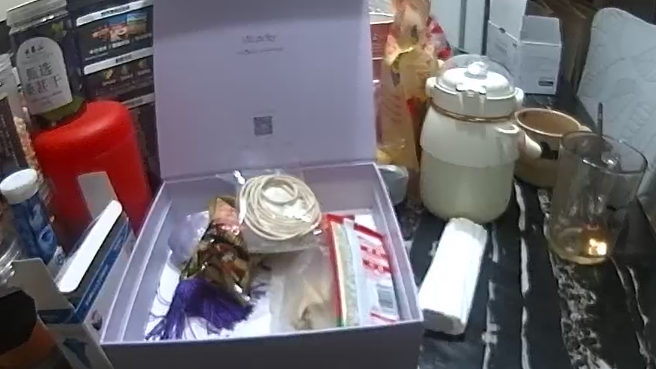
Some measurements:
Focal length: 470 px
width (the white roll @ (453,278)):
4 cm
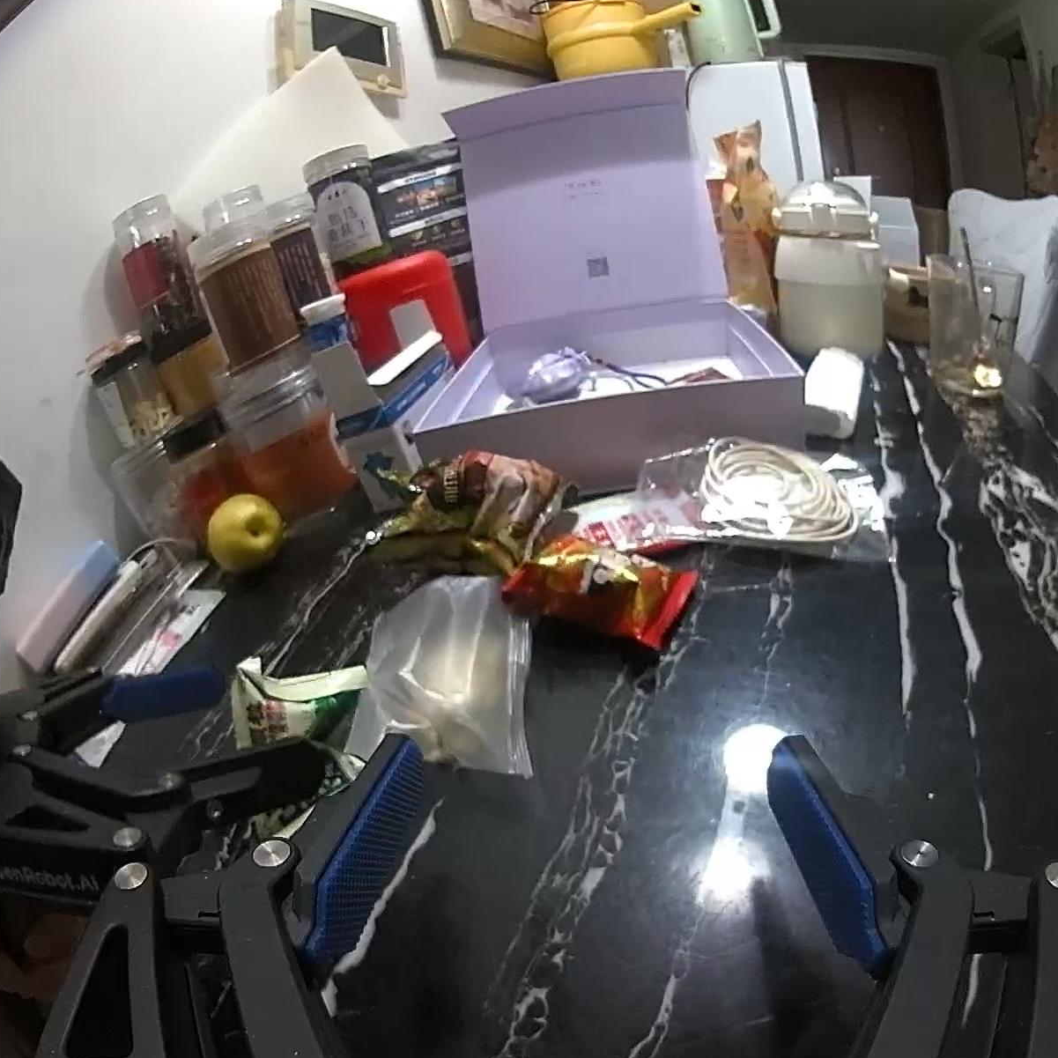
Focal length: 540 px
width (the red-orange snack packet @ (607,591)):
3 cm
